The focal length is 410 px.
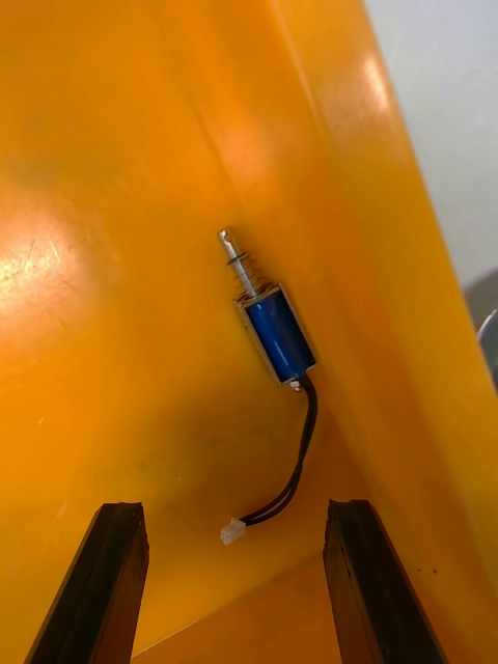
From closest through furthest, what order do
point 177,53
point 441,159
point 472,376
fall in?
1. point 472,376
2. point 177,53
3. point 441,159

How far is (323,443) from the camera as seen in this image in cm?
15.1

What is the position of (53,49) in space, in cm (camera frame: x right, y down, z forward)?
(-5.3, -7.8, 11.6)

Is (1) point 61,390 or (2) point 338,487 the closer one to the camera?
(1) point 61,390

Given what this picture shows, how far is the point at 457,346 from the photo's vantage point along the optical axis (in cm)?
7.9

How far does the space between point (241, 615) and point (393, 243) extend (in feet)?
0.491

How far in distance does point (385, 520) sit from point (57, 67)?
0.189m

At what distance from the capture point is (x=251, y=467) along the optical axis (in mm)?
148

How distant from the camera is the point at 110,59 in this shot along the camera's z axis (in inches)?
4.67

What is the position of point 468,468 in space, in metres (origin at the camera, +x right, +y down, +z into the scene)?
(0.048, 0.031, 0.085)

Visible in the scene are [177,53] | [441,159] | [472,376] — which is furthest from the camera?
[441,159]

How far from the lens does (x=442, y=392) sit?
0.265 feet

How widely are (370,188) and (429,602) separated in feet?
0.432

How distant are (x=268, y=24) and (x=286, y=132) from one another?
18 mm

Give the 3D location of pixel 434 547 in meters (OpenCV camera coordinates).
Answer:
(0.056, 0.064, 0.115)

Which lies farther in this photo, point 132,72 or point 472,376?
point 132,72

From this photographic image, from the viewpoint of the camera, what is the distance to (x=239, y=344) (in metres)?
0.140

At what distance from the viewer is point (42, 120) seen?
11.8 centimetres

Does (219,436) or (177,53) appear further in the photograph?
(219,436)

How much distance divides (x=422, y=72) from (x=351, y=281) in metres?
0.102

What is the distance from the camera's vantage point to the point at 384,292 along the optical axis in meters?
0.075

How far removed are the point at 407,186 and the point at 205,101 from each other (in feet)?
0.241

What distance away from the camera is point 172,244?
131mm
